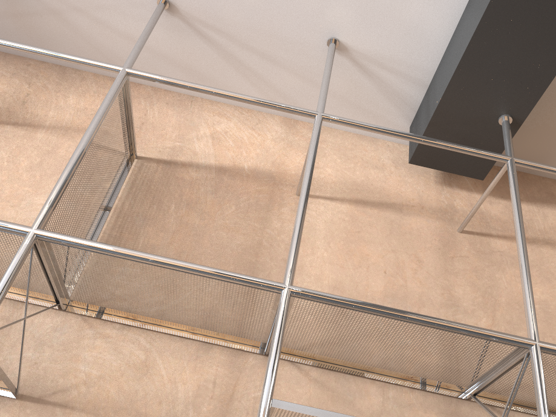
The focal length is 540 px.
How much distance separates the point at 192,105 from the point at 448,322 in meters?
1.25

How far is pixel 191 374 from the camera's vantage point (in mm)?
1404

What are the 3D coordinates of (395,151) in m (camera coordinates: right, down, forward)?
(0.44, -0.22, 2.01)

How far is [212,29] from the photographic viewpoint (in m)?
1.79

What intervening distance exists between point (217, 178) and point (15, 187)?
24.6 inches

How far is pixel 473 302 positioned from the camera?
5.43 ft

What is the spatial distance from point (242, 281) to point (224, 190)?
660 millimetres

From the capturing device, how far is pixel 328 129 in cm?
203

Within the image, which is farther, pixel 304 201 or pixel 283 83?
pixel 283 83

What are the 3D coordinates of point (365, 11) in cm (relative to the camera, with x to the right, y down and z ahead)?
(27, -60, 164)

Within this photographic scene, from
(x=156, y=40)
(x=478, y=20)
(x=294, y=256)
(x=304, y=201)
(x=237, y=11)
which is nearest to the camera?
(x=294, y=256)

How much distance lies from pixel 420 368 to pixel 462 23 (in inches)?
39.0

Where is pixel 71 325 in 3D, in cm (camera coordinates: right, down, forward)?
(-55, 31, 144)

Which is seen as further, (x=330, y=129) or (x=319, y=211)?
(x=330, y=129)

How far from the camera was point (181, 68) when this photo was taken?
1.94 m

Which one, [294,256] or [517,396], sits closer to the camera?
[294,256]

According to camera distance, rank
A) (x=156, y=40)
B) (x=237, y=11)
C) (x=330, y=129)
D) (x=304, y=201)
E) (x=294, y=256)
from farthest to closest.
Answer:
(x=330, y=129)
(x=156, y=40)
(x=237, y=11)
(x=304, y=201)
(x=294, y=256)

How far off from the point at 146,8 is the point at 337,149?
81cm

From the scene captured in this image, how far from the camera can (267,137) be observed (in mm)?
1957

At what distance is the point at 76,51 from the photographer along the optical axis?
6.45 ft

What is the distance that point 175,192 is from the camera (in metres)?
1.75

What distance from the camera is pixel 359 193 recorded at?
1.86 metres

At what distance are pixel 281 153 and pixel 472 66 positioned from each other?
706 mm
